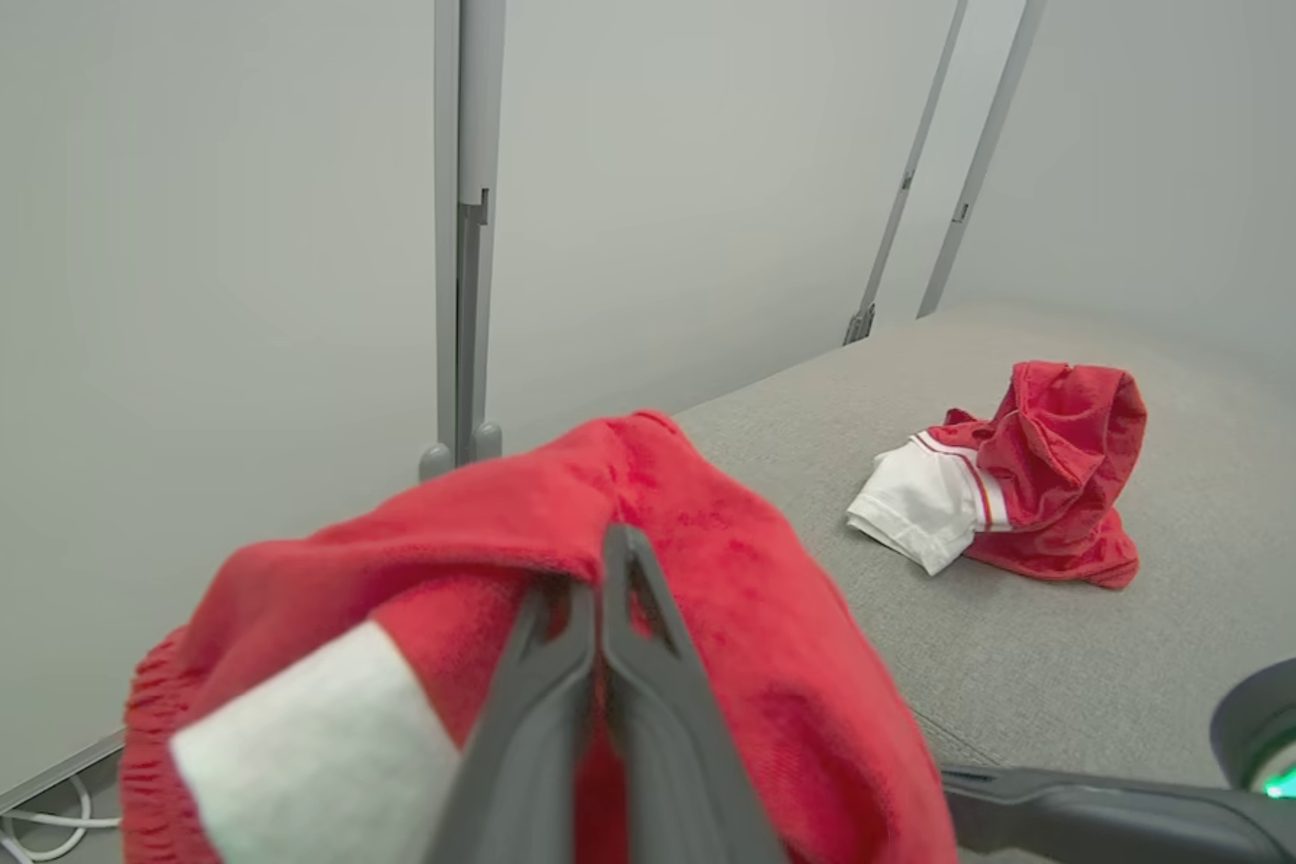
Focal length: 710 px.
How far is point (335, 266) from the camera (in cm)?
59.6
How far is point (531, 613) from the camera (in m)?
0.089
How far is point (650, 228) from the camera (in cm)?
89.4
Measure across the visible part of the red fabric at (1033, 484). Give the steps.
Actual size ≈ 14.2 cm
Opposite edges: (1028, 574), (1040, 361)
Apparent size = sqrt((1040 - 1028)^2 + (574 - 361)^2) = 213 px
